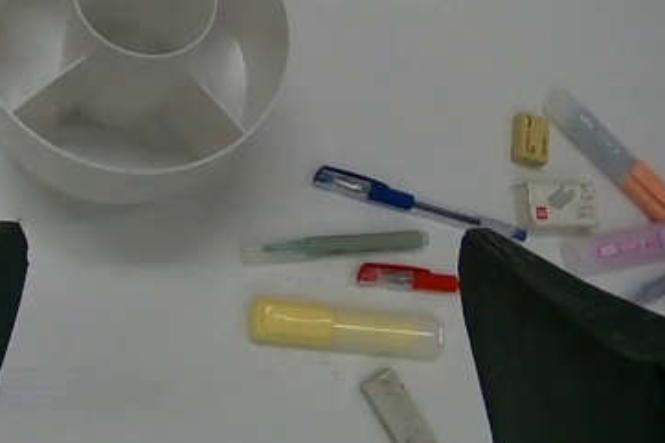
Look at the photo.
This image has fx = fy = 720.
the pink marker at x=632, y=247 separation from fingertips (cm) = 41.5
